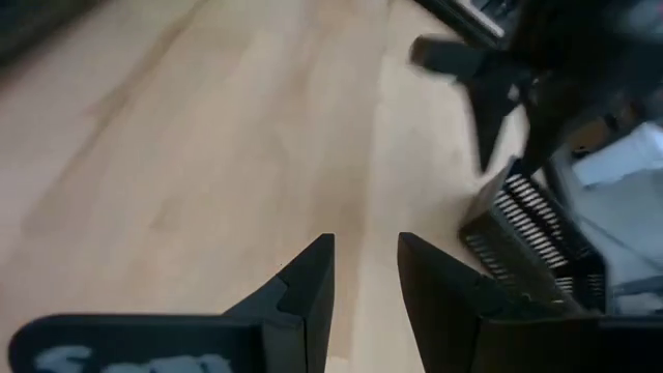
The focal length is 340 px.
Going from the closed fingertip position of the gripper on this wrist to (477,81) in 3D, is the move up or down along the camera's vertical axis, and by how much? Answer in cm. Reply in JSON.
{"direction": "up", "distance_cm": 8.9}

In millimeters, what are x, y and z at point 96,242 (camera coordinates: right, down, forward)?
(-120, 27, 169)

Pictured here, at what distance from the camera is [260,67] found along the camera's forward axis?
29.1 centimetres

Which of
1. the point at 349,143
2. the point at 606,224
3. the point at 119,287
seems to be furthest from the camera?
the point at 606,224

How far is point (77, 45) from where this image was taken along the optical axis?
0.701ft

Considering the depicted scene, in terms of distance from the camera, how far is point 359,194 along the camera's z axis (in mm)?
279

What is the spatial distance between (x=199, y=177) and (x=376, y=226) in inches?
5.48

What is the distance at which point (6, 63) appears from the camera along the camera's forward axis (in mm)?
186

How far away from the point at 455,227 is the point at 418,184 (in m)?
0.055

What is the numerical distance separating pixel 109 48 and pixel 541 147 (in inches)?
12.53

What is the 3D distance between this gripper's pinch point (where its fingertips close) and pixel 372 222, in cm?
16.5

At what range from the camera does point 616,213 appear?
2827 millimetres

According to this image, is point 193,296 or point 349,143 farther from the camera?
point 349,143

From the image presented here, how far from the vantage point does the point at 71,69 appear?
0.204m

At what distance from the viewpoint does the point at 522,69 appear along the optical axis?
217 mm

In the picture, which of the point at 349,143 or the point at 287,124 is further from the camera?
the point at 349,143

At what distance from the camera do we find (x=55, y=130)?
0.603 ft

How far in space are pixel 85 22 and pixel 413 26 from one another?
16.70 inches

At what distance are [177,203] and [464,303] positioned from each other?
0.181 m

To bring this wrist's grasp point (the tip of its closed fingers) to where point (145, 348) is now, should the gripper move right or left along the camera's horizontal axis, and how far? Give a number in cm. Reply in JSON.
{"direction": "left", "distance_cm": 3.1}

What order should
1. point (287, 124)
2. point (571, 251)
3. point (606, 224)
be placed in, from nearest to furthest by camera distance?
1. point (287, 124)
2. point (571, 251)
3. point (606, 224)

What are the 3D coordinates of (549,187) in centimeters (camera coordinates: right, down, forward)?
(30.3, -0.3, 46.4)

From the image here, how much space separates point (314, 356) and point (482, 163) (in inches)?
9.35

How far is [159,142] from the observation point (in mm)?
211

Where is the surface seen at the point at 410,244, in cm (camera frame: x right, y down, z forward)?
(2.2, 1.5, 9.5)

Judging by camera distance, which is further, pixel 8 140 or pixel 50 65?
pixel 50 65

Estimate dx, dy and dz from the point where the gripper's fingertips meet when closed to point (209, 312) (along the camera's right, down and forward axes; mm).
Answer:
(-77, 48, 71)
